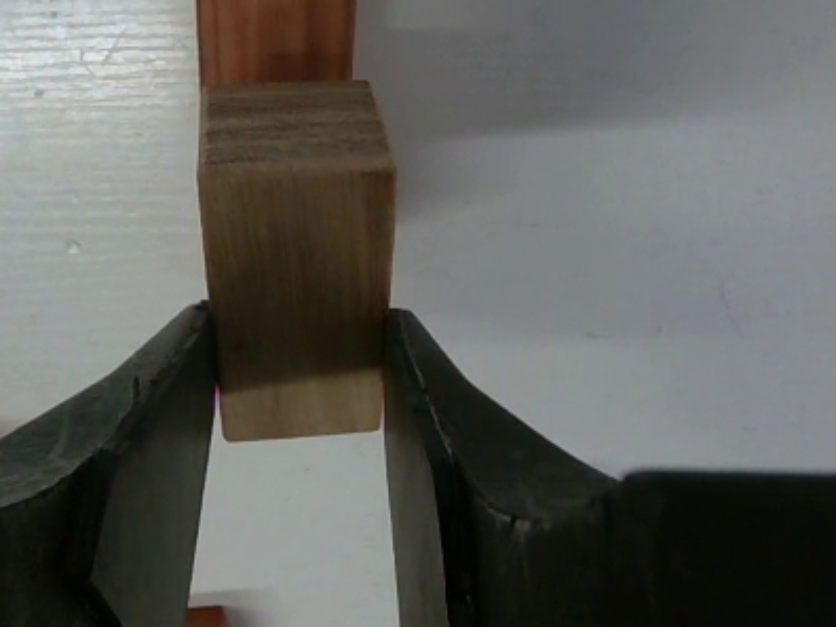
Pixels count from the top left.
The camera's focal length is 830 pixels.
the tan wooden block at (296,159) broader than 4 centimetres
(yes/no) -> no
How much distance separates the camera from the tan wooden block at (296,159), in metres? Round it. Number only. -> 0.13
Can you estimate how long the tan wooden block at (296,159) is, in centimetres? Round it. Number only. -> 6
